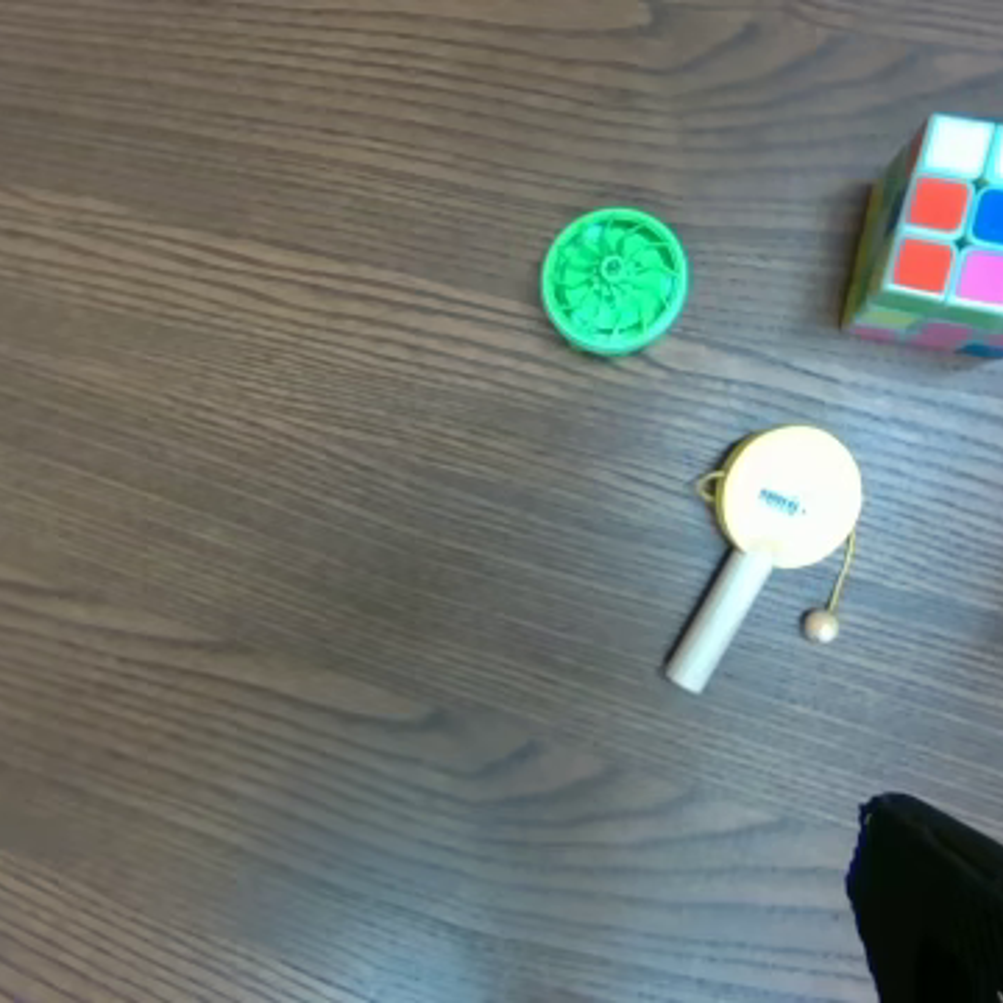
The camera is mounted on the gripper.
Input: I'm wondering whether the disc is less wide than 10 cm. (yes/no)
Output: Yes.
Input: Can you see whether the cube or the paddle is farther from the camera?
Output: The paddle.
